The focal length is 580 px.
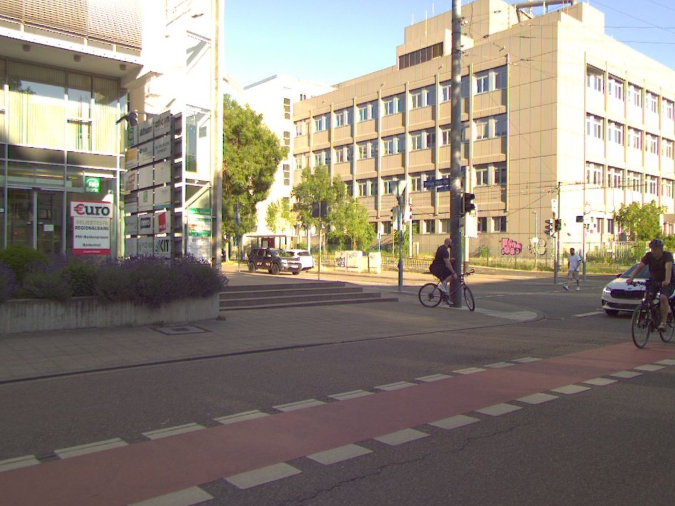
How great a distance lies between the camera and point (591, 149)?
5855 cm

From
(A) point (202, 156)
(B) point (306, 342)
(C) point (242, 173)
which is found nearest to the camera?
(B) point (306, 342)

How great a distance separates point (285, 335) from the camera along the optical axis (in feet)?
34.8

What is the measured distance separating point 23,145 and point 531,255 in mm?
47240

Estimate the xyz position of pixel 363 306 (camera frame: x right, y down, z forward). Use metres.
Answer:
(0.67, 1.34, 15.44)

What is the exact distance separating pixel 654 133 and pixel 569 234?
993 inches

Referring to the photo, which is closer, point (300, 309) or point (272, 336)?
point (272, 336)

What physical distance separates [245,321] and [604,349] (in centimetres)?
655

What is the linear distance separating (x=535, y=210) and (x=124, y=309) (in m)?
50.6

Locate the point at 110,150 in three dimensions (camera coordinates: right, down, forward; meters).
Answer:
(-8.23, -3.58, 20.68)

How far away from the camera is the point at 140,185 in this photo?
12.7m

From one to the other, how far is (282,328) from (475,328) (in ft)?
13.7

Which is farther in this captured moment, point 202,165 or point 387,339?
point 202,165

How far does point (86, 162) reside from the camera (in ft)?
65.3

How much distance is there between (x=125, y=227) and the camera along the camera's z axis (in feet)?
44.0

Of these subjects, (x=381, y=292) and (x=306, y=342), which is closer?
(x=306, y=342)

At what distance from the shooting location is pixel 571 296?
20.8m

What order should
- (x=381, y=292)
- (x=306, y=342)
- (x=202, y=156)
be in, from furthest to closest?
(x=202, y=156) > (x=381, y=292) > (x=306, y=342)

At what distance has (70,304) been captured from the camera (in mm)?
10168

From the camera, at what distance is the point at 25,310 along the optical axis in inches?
381

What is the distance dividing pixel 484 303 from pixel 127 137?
35.7 ft

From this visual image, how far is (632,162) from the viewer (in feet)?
211

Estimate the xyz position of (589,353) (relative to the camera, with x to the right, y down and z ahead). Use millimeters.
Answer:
(3835, 1468, 9146)
